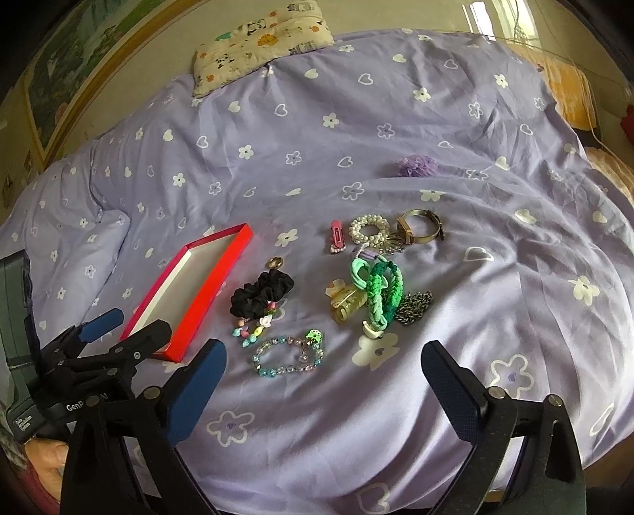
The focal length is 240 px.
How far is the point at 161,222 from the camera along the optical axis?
2.178ft

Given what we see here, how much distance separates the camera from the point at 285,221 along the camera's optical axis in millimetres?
439

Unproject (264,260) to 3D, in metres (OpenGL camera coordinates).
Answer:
(-0.092, 0.018, -0.380)

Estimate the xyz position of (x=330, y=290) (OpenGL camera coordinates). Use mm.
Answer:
(8, -19, -248)

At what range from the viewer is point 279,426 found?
6.37 inches

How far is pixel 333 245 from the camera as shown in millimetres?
337

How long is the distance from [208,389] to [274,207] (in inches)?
17.54

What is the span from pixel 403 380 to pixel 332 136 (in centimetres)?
58.5

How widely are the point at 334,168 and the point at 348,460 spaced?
535 millimetres

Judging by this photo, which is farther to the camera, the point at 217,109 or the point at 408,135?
the point at 217,109

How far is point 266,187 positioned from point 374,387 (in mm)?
524

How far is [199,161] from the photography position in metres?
0.601

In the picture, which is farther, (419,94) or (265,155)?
(265,155)

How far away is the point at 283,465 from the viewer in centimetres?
13.8

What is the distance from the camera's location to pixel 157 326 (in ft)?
0.464

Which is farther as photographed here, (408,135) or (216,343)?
(408,135)

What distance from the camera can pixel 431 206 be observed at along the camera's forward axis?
319 millimetres
